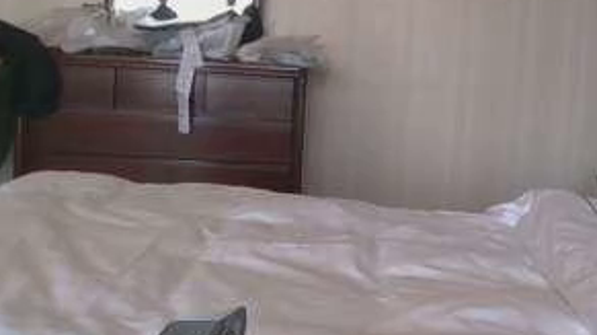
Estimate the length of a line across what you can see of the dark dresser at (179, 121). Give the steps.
Real span ≈ 100.6 cm
Endpoints: (53, 113), (301, 129)
Span in the image = √((301 − 53)² + (129 − 113)²) = 249 px
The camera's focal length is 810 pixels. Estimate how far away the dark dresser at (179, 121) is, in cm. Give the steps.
Distance = focal length × real span ÷ span in the image = 810 × 100.6 ÷ 249 = 327.3 cm
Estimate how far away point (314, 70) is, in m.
3.788
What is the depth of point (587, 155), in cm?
392.0
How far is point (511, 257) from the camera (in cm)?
139.8
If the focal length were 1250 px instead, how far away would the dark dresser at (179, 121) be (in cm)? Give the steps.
Distance = focal length × real span ÷ span in the image = 1250 × 100.6 ÷ 249 = 505.0 cm
